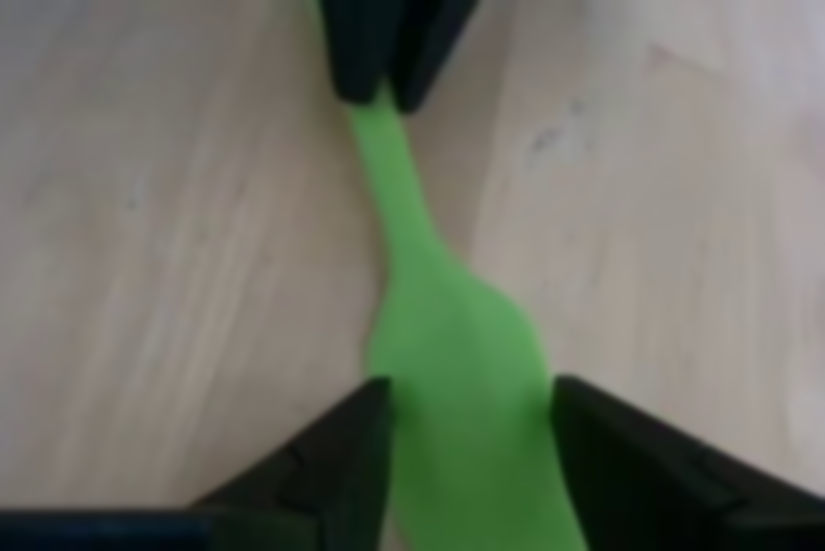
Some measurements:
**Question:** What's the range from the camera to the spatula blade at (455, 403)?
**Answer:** 115 mm

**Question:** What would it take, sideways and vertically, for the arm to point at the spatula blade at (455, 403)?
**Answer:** left 2 mm, down 4 mm

